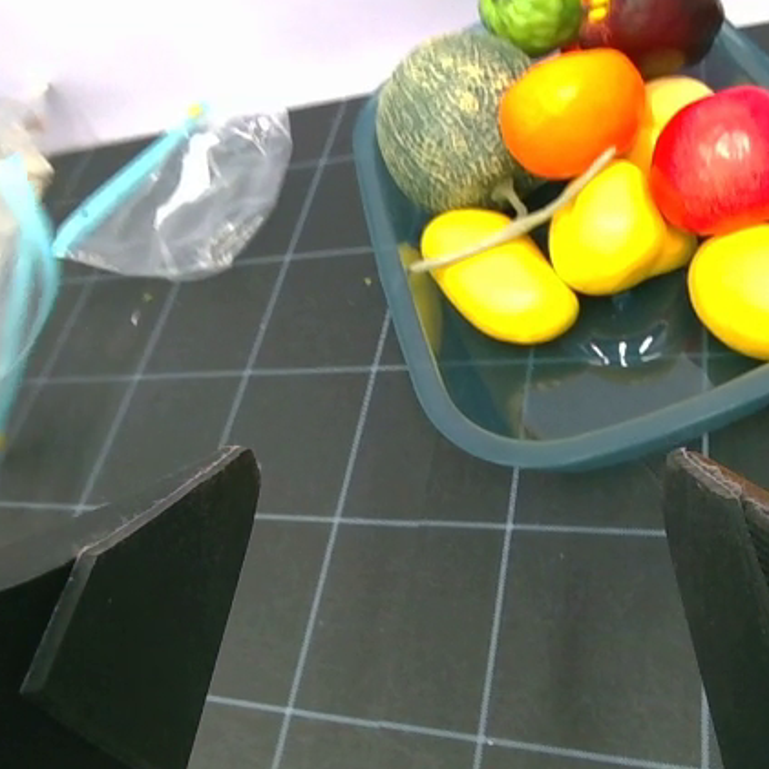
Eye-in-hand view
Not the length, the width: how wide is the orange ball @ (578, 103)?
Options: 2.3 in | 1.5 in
2.3 in
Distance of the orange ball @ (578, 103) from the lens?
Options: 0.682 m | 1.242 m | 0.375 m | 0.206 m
0.375 m
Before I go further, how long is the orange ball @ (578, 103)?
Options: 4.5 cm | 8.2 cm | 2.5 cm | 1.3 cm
8.2 cm
